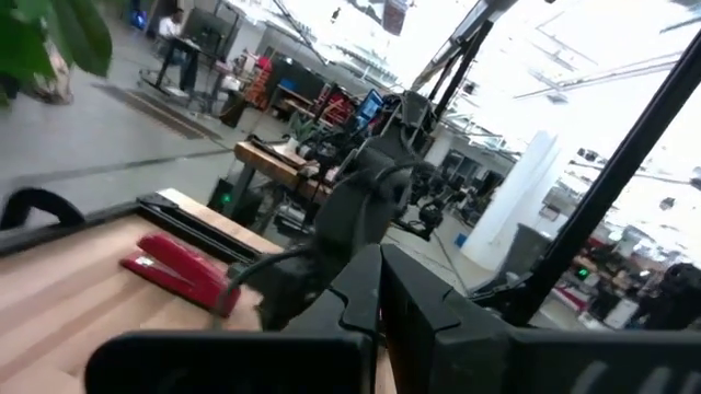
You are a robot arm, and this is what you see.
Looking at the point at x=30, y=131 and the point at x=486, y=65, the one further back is the point at x=486, y=65.
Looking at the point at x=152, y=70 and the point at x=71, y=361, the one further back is the point at x=152, y=70.
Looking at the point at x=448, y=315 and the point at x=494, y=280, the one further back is the point at x=494, y=280.
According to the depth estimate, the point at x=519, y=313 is 0.65 meters from the camera.
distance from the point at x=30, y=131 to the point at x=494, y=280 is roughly 3.68 meters
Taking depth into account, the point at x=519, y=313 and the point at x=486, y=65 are 5.11 meters apart.
